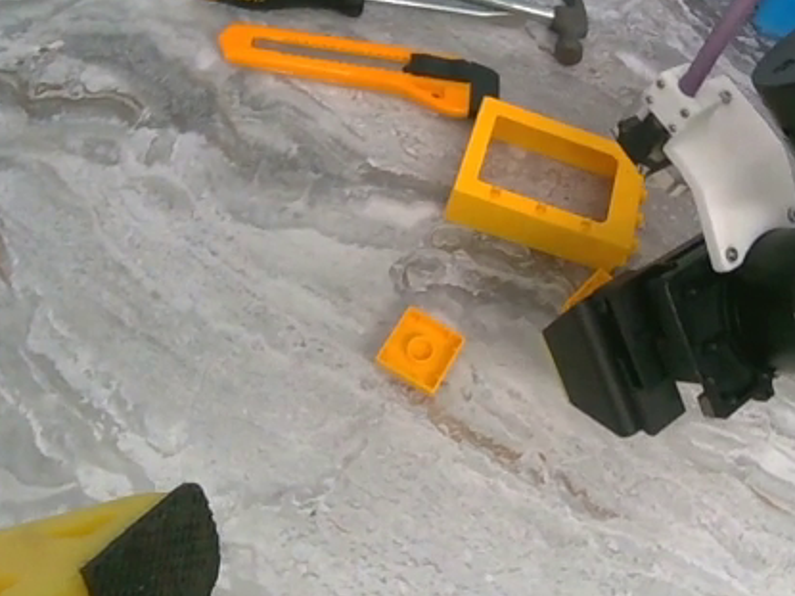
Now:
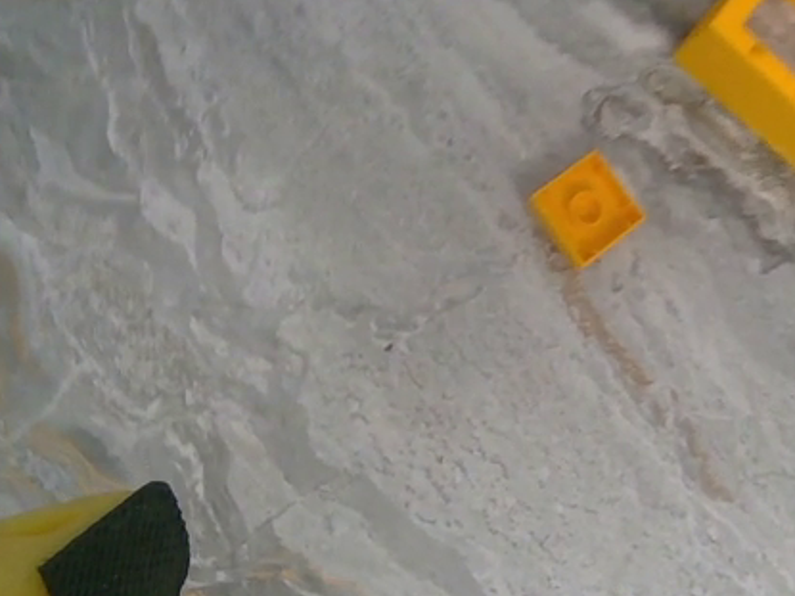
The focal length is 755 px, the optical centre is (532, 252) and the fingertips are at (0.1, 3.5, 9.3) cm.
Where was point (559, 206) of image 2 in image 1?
[400, 356]
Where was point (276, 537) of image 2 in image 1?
out of view
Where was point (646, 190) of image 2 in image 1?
[461, 318]
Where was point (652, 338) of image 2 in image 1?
[509, 422]
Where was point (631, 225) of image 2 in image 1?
[456, 347]
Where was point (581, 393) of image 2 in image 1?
[472, 485]
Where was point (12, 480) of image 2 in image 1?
out of view
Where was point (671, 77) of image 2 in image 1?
[448, 232]
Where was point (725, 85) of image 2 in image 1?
[487, 222]
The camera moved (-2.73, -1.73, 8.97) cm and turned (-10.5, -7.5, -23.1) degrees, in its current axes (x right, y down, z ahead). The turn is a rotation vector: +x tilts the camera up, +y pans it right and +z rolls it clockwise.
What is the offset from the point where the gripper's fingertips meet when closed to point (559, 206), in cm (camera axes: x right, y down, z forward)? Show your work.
In image 1: (400, 356)
Lens distortion: small
Without the rotation = (400, 356) rotated by (10.5, 7.5, 23.1) degrees = (496, 180)
Disparity in x = 496 - 559 = -63 px
Pixels from centre = 496 - 532 = -36 px
Depth = (focal length · move right - pixels from centre · move ahead) / disparity = (755 · (-2.73) - (-36) · 8.97) / (-63) = (-2061.15 - (-322.92)) / (-63) = -1738.23 / (-63) = 27.6 cm
Right of the camera = (x - centre x) · depth / focal length = (559 - 532) · 27.6 / 755 = 1.0 cm
Down from the camera = (y - centre y) · depth / focal length = (206 - 252) · 27.6 / 755 = -1.7 cm
Offset = (right, down, depth) - fingertips = (1.0, -1.7, 27.6) - (0.1, 3.5, 9.3) = (0.9, -5.2, 18.3) cm
Between the fingers? no
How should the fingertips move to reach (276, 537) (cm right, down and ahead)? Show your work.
In image 1: out of view, so can't triangulate
Depth by eye ≈ 23.9 cm
Right of the camera = (x - centre x) · depth / focal length = (276 - 532) · 23.9 / 755 = -8.1 cm
Down from the camera = (y - centre y) · depth / focal length = (537 - 252) · 23.9 / 755 = 9.0 cm
Offset = (right, down, depth) - fingertips = (-8.1, 9.0, 23.9) - (0.1, 3.5, 9.3) = (-8.2, 5.5, 14.6) cm
Between the fingers? no
